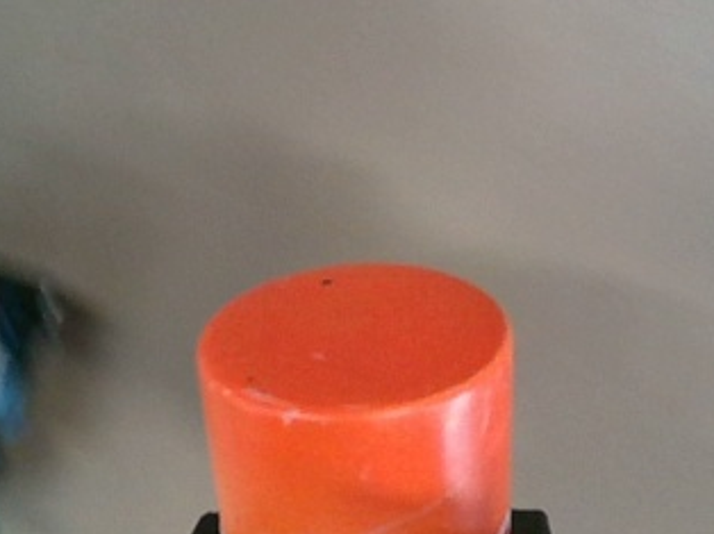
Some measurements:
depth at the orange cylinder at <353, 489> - 12.4 cm
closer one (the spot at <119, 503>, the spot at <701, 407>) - the spot at <701, 407>
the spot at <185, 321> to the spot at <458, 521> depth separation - 10.0 cm
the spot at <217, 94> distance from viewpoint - 20.4 cm
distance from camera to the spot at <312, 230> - 21.4 cm
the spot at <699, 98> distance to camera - 18.8 cm
